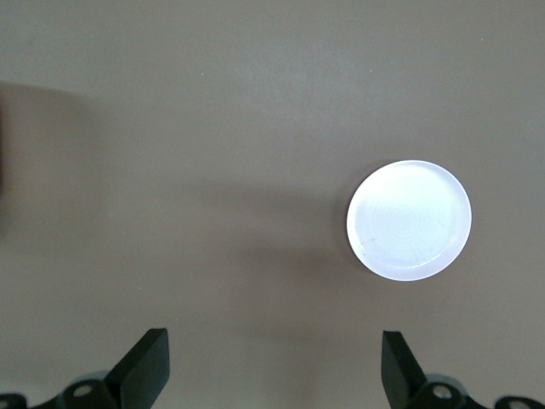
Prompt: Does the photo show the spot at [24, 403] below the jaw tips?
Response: Yes.

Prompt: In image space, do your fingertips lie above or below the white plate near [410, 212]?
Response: In the photo, the fingertips are below the white plate near [410, 212].

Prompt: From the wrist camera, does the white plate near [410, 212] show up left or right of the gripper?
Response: Pretty sure it's right.

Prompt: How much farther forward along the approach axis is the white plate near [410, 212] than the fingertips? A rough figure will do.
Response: Still 39 centimetres.

